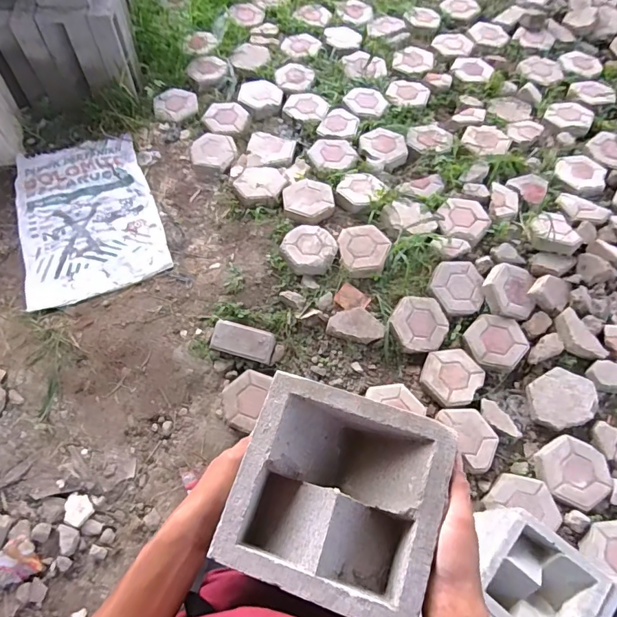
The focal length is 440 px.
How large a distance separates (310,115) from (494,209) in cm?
91.8

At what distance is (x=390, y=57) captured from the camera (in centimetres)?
229.5

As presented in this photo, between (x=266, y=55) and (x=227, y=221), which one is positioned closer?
(x=227, y=221)

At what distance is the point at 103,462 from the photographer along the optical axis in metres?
1.361

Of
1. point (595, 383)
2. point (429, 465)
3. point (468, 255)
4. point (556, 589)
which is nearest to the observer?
point (429, 465)

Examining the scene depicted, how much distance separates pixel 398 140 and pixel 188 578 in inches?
76.70

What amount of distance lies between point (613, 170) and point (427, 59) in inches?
39.94

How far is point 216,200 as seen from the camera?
184.6 cm

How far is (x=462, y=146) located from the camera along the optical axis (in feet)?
6.446

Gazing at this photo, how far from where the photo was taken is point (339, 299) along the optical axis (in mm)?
1597

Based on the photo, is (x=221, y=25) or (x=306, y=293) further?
(x=221, y=25)

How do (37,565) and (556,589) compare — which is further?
(37,565)

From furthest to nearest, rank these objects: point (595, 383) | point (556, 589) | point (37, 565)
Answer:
1. point (595, 383)
2. point (37, 565)
3. point (556, 589)

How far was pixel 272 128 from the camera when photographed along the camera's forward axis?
204.2 cm

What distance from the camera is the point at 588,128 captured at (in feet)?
6.669

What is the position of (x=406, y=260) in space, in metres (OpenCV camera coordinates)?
(0.355, -0.171, 1.622)

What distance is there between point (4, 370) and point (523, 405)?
1751 mm

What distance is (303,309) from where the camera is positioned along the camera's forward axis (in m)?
1.556

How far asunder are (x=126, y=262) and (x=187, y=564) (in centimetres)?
145.1

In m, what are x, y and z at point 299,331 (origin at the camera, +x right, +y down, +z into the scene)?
(-0.032, 0.085, 1.543)

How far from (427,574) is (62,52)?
7.873 feet

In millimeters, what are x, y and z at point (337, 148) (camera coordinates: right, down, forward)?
(123, -687, 1954)

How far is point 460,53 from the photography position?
2.297 meters
